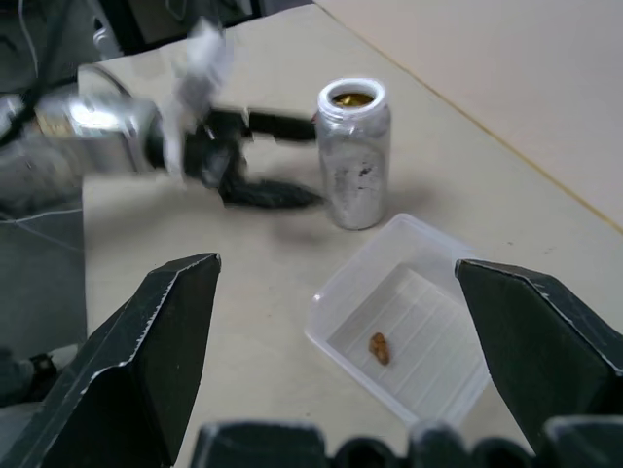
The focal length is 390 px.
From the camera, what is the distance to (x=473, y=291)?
95 mm

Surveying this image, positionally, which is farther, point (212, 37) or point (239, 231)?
point (239, 231)

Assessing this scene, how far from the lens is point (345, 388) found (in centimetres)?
23.9

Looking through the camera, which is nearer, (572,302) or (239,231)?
(572,302)

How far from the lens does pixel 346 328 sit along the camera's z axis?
0.263 meters

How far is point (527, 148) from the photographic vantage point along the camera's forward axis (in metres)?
0.356

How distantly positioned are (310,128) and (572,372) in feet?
0.867

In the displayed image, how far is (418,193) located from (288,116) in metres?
0.130

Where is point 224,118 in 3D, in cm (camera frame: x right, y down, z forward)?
(-6.1, -8.7, 28.6)

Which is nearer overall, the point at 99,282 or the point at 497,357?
the point at 497,357

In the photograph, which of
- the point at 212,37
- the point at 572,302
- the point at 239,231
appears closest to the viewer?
the point at 572,302

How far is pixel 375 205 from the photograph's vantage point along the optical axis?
304 mm

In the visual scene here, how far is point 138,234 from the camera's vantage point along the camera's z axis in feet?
1.116

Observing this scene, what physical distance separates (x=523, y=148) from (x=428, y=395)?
25.4 cm

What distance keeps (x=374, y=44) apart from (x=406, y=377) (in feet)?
1.522

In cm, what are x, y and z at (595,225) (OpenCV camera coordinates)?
(22.3, -0.7, 29.0)

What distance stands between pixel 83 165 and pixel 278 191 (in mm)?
154

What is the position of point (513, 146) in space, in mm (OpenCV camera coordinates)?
(196, -83, 358)

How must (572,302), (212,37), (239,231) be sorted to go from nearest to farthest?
1. (572,302)
2. (212,37)
3. (239,231)

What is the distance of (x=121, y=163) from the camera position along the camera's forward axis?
0.295 metres

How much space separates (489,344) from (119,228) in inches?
13.27

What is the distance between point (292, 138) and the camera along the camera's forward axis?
0.307 meters

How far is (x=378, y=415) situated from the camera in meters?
0.225
